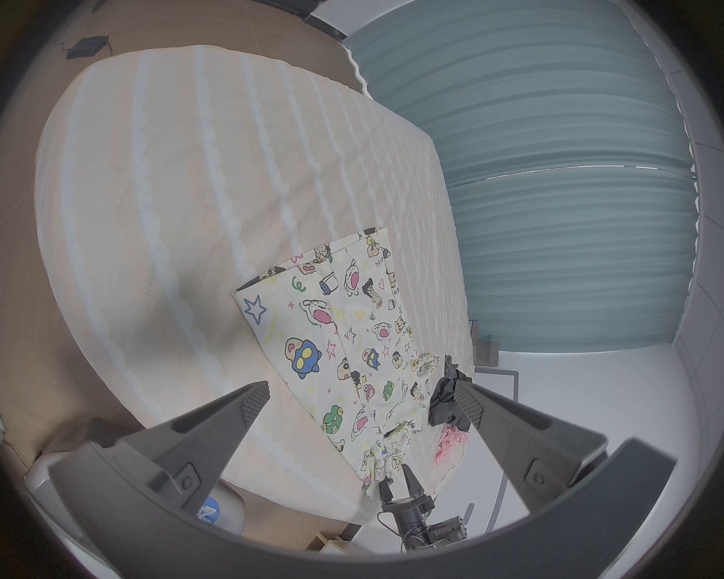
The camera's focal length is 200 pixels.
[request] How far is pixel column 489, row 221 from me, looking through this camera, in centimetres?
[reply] 127.6 cm
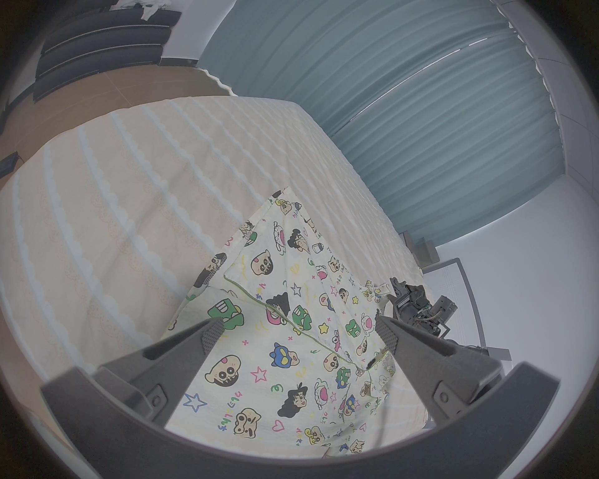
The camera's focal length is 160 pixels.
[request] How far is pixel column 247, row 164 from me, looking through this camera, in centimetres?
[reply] 35.1 cm
